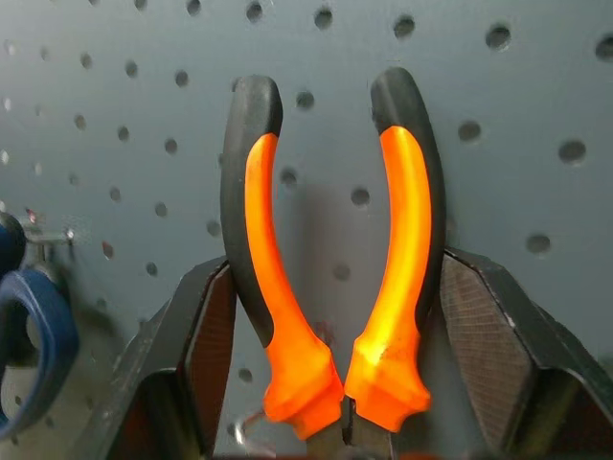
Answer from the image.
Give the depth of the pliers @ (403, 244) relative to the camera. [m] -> 0.090 m
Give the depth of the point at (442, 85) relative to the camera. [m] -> 0.103 m
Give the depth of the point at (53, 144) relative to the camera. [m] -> 0.165 m
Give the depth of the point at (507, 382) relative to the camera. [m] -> 0.067 m
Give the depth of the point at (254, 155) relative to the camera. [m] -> 0.087 m
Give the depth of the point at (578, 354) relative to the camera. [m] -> 0.062 m
